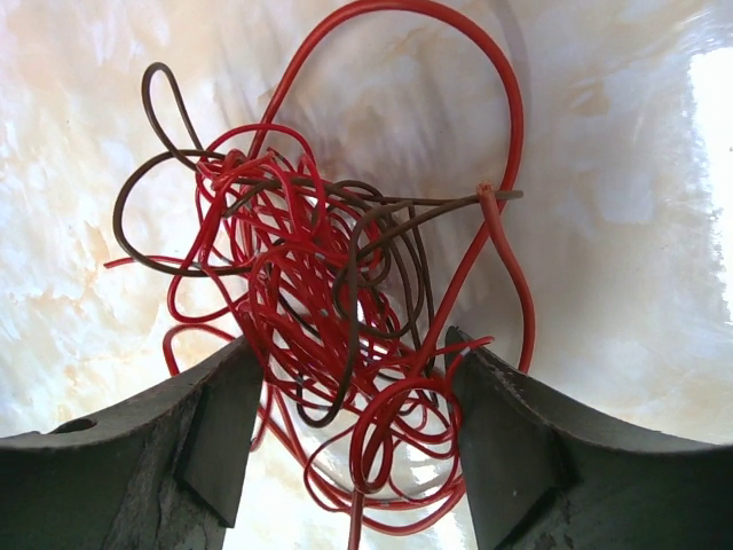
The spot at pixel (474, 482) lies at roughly 0.114 m from the camera.
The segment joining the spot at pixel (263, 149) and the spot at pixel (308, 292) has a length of 0.056 m.
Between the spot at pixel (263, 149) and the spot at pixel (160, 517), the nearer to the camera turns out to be the spot at pixel (160, 517).
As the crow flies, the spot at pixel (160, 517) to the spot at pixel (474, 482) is 0.075 m.
